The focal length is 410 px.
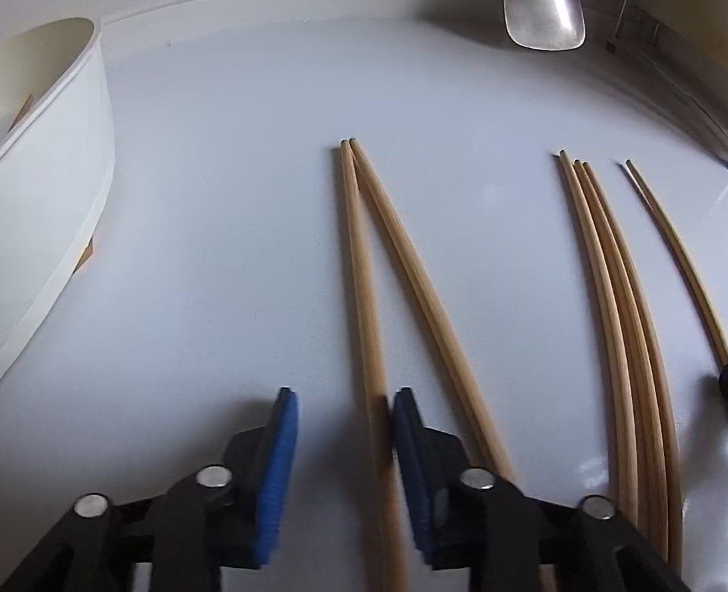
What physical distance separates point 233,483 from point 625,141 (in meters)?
0.301

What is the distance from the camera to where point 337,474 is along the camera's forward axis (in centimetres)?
11.6

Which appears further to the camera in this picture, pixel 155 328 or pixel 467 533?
pixel 155 328

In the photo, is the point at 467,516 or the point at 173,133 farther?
the point at 173,133

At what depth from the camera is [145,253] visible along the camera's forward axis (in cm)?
15.9

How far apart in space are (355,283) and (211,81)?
0.649 ft

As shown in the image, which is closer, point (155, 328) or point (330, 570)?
point (330, 570)

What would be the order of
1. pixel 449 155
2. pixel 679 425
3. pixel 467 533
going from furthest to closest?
pixel 449 155
pixel 679 425
pixel 467 533

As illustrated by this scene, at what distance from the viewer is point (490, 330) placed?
14.6 cm

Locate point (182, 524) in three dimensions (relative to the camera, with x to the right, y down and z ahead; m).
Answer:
(-0.033, 0.042, 0.061)

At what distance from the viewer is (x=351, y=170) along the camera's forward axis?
186 mm

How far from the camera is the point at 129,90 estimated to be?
9.58 inches

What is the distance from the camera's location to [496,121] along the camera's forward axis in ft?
0.736

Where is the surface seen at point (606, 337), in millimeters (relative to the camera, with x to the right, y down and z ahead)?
(99, 17, 146)

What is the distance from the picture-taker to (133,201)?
0.580ft

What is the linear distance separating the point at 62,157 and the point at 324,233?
11.0 cm

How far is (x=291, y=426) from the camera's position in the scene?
10.5 centimetres

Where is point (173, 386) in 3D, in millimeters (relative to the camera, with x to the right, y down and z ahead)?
(-65, 31, 128)

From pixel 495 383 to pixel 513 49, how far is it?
309mm

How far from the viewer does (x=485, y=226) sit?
0.175 m

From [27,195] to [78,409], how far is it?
0.078 metres

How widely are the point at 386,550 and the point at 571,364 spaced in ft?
0.307

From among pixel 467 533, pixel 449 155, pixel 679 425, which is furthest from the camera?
pixel 449 155
